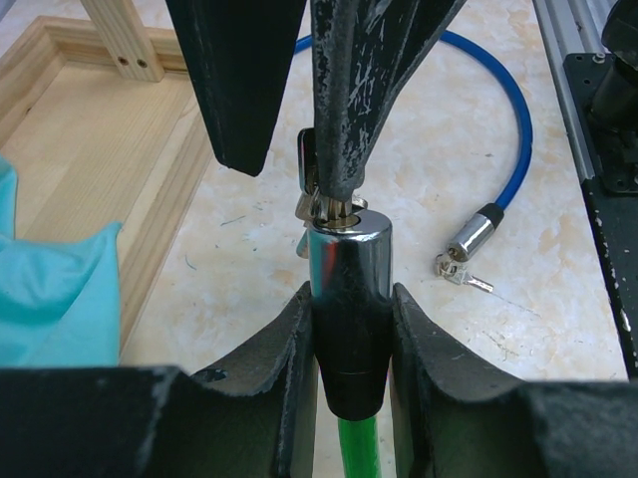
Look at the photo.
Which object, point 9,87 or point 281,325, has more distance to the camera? point 9,87
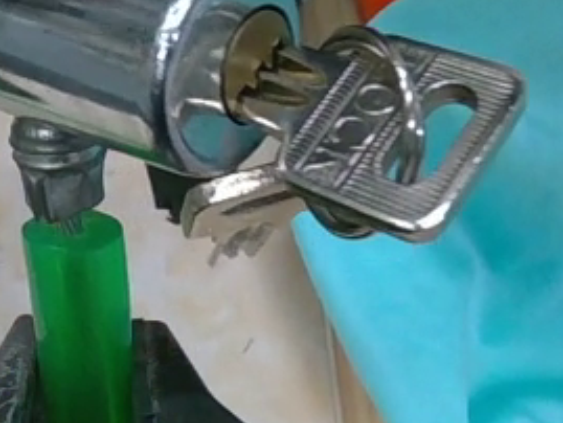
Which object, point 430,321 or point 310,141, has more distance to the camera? point 430,321
